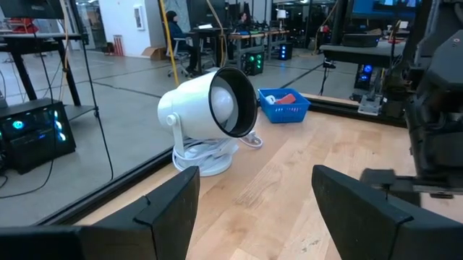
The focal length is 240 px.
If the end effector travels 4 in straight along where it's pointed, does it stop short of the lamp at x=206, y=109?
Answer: yes
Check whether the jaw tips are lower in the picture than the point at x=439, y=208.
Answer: No.
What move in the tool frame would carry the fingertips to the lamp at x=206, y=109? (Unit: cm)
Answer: It's 4.8 cm to the left, 2.5 cm down and 21.6 cm forward.
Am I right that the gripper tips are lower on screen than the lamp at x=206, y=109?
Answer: Yes.
